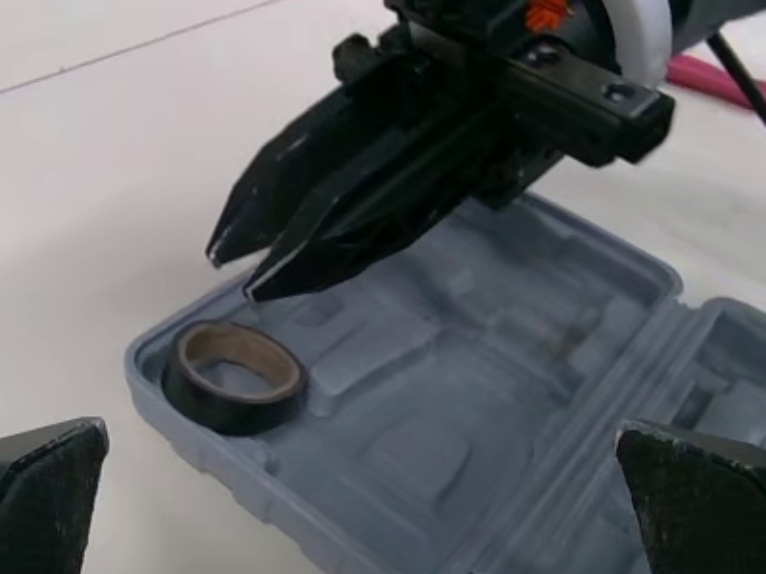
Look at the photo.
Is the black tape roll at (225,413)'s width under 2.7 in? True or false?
true
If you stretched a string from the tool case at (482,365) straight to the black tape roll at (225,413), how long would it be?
9.9 cm
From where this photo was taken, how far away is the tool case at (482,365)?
26.5 cm
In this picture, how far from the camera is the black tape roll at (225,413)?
21.7 cm
